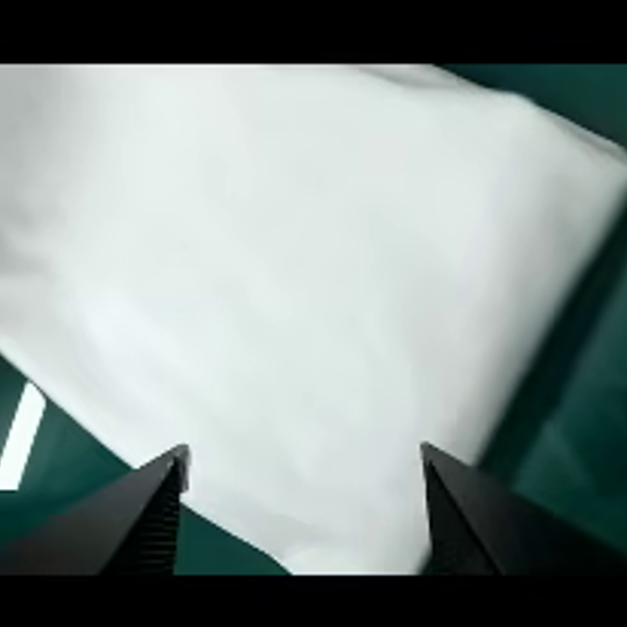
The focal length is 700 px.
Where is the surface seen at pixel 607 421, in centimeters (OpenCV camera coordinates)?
(8.1, 3.0, 19.8)

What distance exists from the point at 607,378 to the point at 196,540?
0.178 meters

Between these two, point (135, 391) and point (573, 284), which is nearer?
point (573, 284)

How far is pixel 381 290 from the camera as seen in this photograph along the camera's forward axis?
236 mm

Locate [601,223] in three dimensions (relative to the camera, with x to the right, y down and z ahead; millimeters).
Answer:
(78, -24, 198)

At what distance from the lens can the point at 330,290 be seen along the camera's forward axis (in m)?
0.248

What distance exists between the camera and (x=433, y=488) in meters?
0.152

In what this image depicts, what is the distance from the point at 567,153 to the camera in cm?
20.3

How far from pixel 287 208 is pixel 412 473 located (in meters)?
0.104

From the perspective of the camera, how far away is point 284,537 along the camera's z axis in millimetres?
263

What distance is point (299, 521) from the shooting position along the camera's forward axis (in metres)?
0.258

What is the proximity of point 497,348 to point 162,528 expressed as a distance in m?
0.117

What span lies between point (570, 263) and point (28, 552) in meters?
0.160

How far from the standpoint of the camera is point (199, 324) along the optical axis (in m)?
0.284

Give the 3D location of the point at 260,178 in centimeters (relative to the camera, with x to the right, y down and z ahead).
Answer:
(-2.0, -5.1, 26.5)

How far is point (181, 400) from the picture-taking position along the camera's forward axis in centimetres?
29.1

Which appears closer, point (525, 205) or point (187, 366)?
point (525, 205)

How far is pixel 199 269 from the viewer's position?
0.284 metres

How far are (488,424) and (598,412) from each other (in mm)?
32

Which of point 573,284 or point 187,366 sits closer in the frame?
point 573,284
